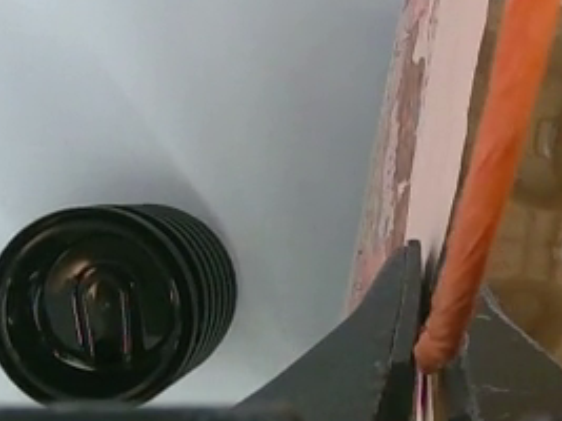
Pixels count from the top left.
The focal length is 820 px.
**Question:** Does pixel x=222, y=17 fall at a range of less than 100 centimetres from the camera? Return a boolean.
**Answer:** true

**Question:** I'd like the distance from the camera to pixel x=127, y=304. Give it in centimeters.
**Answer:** about 38.3 centimetres

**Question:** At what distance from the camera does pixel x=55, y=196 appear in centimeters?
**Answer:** about 47.1 centimetres

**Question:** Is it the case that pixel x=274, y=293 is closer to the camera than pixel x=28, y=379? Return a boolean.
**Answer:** false

